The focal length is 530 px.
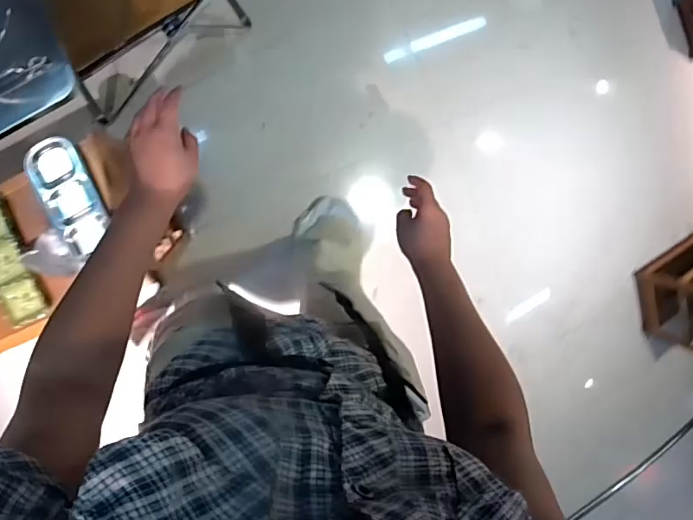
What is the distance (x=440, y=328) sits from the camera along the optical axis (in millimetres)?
566

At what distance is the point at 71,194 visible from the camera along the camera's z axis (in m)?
0.71

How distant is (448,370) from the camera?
534 millimetres

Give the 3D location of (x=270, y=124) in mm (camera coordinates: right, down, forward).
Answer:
(-199, -361, 1374)

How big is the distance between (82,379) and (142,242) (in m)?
0.14

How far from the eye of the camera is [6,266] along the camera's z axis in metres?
0.70

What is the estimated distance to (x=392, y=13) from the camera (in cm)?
146.9

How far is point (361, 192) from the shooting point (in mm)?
1441

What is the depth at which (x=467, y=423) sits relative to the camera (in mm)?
474

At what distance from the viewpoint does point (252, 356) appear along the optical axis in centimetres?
46.5

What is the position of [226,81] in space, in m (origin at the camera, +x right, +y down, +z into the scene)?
(-0.319, -0.484, 1.352)

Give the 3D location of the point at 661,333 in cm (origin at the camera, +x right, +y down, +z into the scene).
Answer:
(122.7, 30.0, 178.0)

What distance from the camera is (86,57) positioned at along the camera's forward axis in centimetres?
116.6
